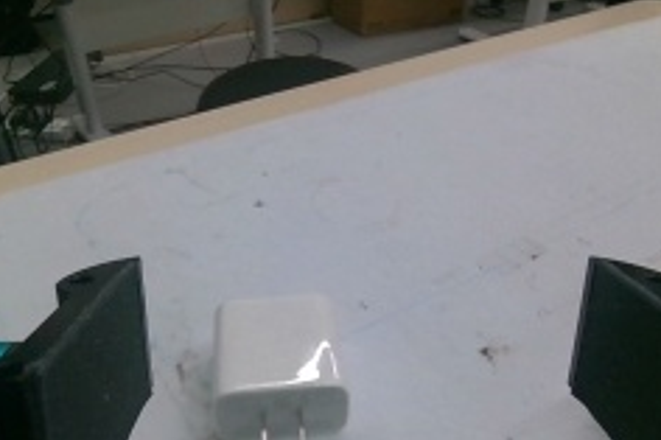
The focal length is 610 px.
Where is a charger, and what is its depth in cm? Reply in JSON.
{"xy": [281, 393], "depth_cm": 20.9}
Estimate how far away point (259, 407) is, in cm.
21.1
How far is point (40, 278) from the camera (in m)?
0.299
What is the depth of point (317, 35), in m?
2.579
